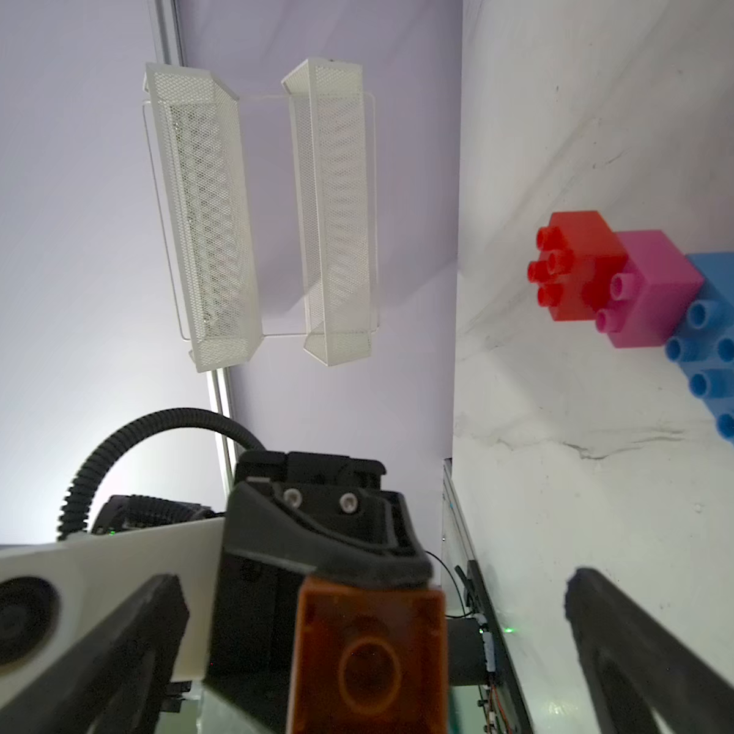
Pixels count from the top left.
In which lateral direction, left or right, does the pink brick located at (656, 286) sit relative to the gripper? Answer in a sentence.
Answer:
Measured against the claw, the pink brick located at (656, 286) lies right.
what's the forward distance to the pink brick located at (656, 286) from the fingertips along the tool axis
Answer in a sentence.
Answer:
In the pointing direction, the distance still to close between the jaws and the pink brick located at (656, 286) is 7.6 cm.
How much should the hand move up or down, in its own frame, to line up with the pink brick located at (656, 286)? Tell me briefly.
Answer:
Move 4.5 cm up.
